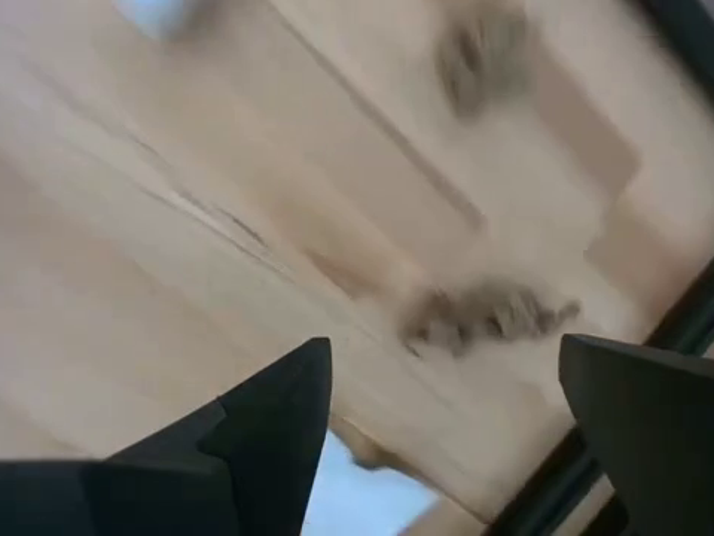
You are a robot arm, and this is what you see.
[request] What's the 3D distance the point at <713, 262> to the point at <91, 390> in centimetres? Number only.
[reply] 35.5
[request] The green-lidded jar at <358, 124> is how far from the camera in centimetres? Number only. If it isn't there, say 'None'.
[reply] None
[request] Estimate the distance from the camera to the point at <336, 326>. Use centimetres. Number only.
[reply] 25.5
